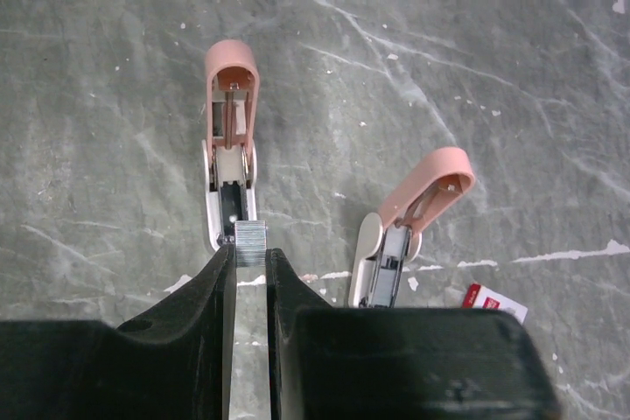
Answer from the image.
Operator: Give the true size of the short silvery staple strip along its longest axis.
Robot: 0.02m
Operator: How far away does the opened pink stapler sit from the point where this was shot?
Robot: 0.18m
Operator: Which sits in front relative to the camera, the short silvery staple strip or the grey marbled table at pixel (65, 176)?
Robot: The short silvery staple strip
